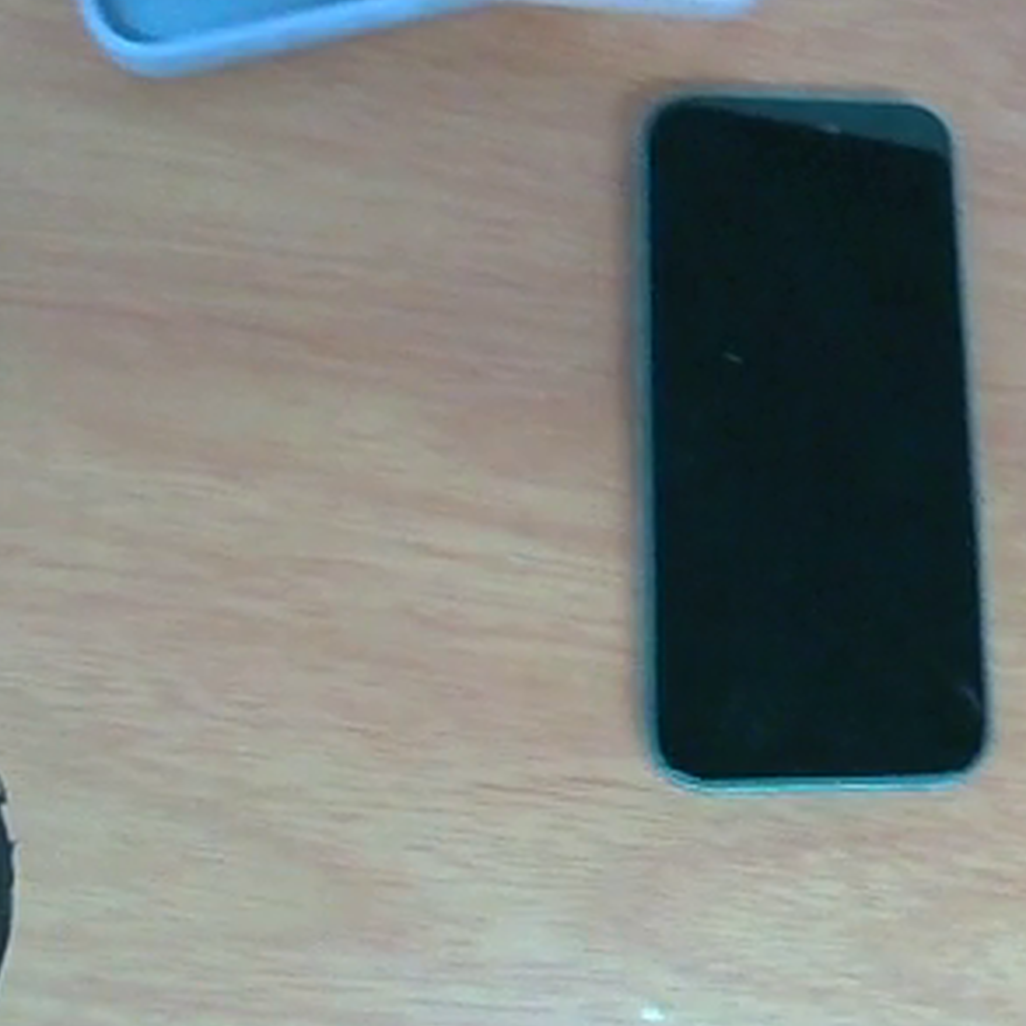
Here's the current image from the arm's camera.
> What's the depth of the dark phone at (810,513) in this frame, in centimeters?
28.4 centimeters
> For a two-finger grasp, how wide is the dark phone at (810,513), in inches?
2.7 inches
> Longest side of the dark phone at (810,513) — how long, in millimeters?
145 millimeters
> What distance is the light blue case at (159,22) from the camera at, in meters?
0.291 meters
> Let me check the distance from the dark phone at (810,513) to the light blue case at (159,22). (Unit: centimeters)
17.2 centimeters
